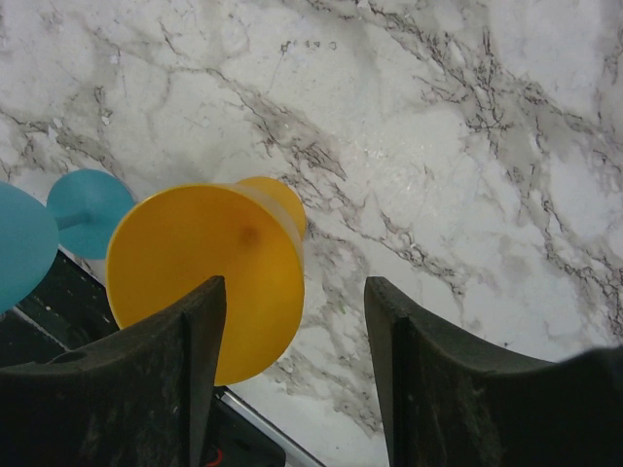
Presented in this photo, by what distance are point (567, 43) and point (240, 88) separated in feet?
0.828

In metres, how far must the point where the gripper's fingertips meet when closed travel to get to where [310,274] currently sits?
0.176

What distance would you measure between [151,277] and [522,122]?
292 millimetres

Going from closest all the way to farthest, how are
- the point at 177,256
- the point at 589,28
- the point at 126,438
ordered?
the point at 126,438 < the point at 177,256 < the point at 589,28

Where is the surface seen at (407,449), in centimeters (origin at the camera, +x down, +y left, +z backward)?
(5.1, -2.2, -9.0)

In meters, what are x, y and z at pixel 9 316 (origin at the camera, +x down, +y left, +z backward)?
(0.071, 0.263, -0.328)

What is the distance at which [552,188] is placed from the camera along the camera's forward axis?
311mm

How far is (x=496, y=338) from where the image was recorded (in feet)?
1.104

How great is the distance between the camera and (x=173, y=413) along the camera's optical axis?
0.292 feet

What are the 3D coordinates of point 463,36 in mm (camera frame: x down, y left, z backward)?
(-151, -114, -288)

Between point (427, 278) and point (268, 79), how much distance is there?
20.8 cm

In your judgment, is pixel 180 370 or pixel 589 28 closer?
pixel 180 370

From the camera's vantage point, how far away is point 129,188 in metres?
0.310

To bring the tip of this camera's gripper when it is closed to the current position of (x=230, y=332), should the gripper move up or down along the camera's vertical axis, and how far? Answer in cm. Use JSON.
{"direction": "down", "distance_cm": 2.4}

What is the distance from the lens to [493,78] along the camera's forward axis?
0.965 ft

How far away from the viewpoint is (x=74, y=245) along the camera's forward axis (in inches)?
12.41

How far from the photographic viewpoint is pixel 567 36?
0.289 meters

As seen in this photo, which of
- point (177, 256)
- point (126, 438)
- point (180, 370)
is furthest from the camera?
point (177, 256)

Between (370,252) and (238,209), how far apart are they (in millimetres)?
175

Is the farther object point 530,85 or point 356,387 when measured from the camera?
point 356,387

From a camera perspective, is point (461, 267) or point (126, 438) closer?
point (126, 438)

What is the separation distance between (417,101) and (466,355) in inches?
10.36

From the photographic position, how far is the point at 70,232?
1.021ft

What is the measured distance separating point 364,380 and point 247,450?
0.419 ft

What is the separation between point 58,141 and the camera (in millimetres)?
302

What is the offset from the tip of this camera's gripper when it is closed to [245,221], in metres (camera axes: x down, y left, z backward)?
(-0.024, 0.023, -0.023)

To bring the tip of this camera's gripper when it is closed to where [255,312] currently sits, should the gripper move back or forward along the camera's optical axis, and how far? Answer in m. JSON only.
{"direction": "forward", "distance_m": 0.020}
